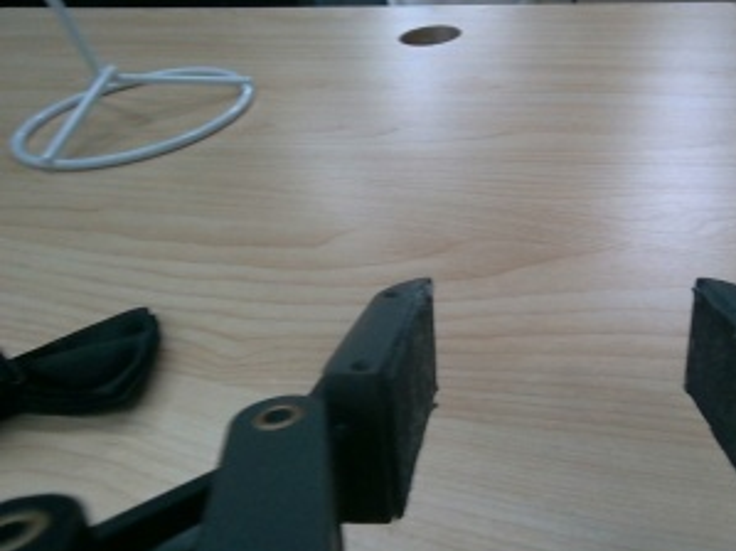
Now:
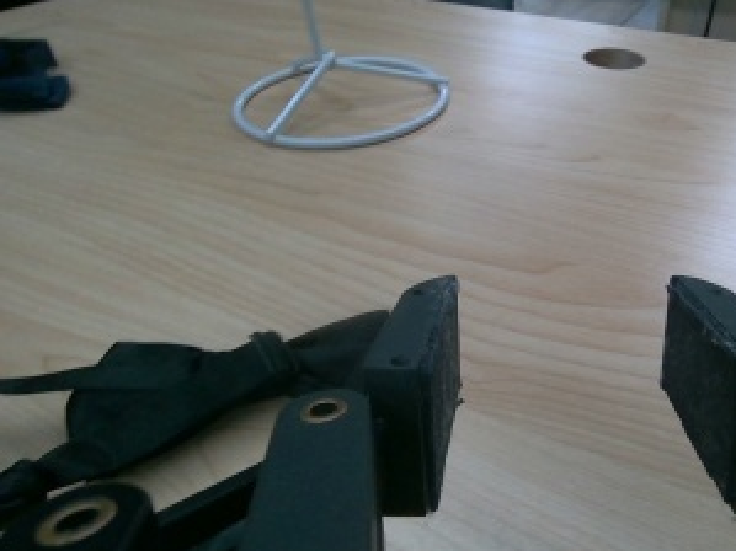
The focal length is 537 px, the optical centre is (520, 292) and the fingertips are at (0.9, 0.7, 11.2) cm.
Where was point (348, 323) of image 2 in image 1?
[96, 326]
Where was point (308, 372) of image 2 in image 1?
[42, 381]
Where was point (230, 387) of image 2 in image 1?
out of view
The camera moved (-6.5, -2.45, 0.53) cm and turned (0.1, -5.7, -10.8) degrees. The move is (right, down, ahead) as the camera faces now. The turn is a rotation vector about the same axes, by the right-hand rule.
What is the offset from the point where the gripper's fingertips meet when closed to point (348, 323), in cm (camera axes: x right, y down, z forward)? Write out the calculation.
In image 1: (96, 326)
Lens distortion: small
Without the rotation = (96, 326) rotated by (-0.1, 5.7, 10.8) degrees = (177, 255)
Parallax in x = 177 - 348 = -171 px
Pixels from centre = 177 - 520 = -343 px
Depth = (focal length · move right - pixels from centre · move ahead) / parallax = (537 · (-6.5) - (-343) · 0.53) / (-171) = (-3490.5 - (-181.79)) / (-171) = -3308.71 / (-171) = 19.3 cm
Right of the camera = (x - centre x) · depth / focal length = (348 - 520) · 19.3 / 537 = -6.2 cm
Down from the camera = (y - centre y) · depth / focal length = (323 - 292) · 19.3 / 537 = 1.1 cm
From the fingertips = (right, down, depth) - fingertips = (-6.2, 1.1, 19.3) - (0.9, 0.7, 11.2) = (-7.1, 0.4, 8.1) cm
Would the fingertips close on that exact spot? no
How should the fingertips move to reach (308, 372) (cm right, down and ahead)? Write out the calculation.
In image 1: (42, 381)
Lens distortion: small
Without the rotation = (42, 381) rotated by (-0.1, 5.7, 10.8) degrees = (123, 296)
Parallax in x = 123 - 308 = -185 px
Pixels from centre = 123 - 520 = -397 px
Depth = (focal length · move right - pixels from centre · move ahead) / parallax = (537 · (-6.5) - (-397) · 0.53) / (-185) = (-3490.5 - (-210.41)) / (-185) = -3280.09 / (-185) = 17.7 cm
Right of the camera = (x - centre x) · depth / focal length = (308 - 520) · 17.7 / 537 = -7.0 cm
Down from the camera = (y - centre y) · depth / focal length = (372 - 292) · 17.7 / 537 = 2.6 cm
From the fingertips = (right, down, depth) - fingertips = (-7.0, 2.6, 17.7) - (0.9, 0.7, 11.2) = (-7.9, 1.9, 6.5) cm
Would the fingertips close on that exact spot? no
